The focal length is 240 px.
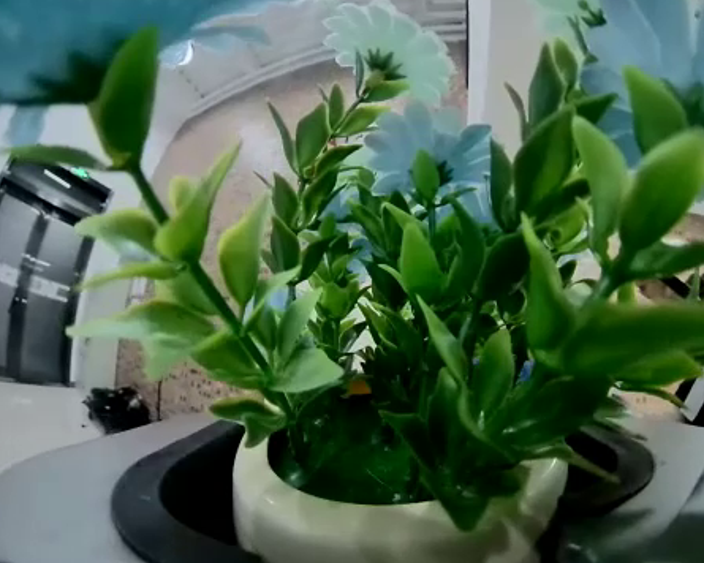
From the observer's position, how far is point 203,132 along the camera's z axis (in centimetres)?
365.4

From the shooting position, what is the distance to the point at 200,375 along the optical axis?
2.061 metres

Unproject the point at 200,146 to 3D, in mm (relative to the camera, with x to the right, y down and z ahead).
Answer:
(-2574, -2208, 3476)

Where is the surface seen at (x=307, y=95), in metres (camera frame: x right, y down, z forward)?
(-0.689, -2.524, 2.853)

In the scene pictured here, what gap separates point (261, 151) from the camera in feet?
8.909

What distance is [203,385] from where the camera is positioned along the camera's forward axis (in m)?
2.019

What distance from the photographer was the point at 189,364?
7.049ft

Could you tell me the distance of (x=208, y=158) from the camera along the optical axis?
3181 mm

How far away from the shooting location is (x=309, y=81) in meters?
3.012

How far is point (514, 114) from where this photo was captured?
100.9cm

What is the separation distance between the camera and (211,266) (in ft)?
7.860
